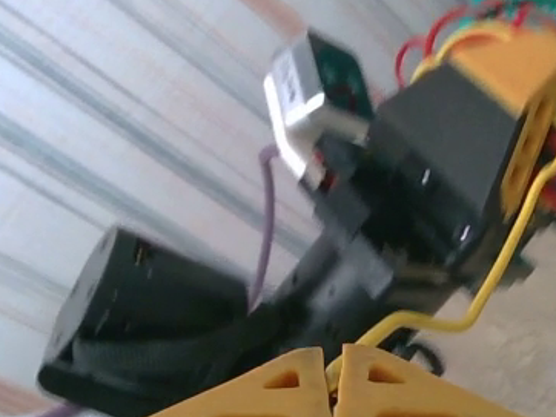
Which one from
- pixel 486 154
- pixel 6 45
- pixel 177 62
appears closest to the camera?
pixel 486 154

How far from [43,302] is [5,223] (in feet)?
0.304

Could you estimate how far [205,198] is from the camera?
73.1 centimetres

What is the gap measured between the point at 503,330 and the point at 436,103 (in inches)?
13.72

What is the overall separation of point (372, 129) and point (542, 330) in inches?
12.68

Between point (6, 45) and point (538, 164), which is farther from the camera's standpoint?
point (6, 45)

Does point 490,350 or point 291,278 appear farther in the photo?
point 490,350

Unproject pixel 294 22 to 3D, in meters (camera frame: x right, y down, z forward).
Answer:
(0.021, -0.240, 0.762)

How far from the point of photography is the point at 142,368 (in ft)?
0.739

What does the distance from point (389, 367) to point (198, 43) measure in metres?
0.670

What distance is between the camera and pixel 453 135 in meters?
0.200

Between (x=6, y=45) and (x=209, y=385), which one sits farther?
(x=6, y=45)

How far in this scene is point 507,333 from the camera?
1.609ft

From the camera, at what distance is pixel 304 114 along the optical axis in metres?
0.248

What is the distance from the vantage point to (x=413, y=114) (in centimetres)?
21.0

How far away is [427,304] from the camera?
0.221m

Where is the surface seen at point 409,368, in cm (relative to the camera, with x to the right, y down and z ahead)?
(1.8, 2.2, 8.5)

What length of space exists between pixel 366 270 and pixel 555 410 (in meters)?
0.308

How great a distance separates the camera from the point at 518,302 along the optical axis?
1.631 feet

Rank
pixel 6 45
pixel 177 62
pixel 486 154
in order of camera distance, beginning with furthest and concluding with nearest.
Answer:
1. pixel 177 62
2. pixel 6 45
3. pixel 486 154

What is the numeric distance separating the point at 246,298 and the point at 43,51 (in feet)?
1.630

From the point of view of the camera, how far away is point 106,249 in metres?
0.238

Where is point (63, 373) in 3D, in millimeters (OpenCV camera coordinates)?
(-80, 62, 241)
